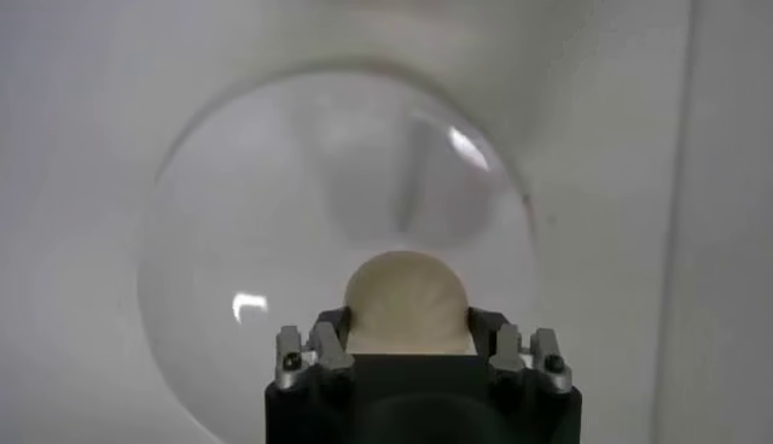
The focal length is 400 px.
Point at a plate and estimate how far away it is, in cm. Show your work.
Position in the image: (243, 228)
Edges: (142, 311), (499, 160)
Size in the image = √((499 - 142)² + (311 - 160)²) = 388 px
True size ≈ 31.4 cm
Distance from the camera = focal length · true size / size in the image = 400 · 31.4 / 388 = 32.4 cm
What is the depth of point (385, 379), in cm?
15.0
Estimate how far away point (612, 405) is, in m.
0.37
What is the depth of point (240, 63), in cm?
31.7
